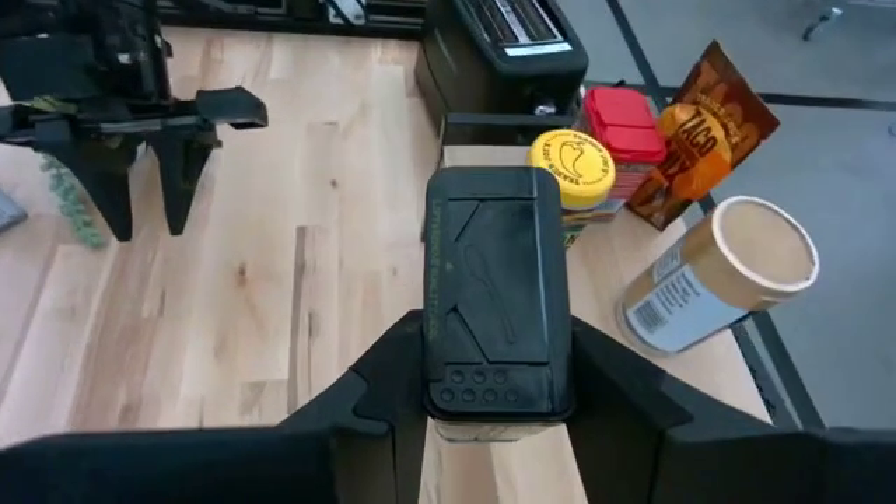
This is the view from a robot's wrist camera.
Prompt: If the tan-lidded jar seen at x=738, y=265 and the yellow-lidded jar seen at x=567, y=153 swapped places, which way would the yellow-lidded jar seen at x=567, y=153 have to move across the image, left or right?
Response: right

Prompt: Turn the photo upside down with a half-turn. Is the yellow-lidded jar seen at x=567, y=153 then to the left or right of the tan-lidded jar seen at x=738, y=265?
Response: right

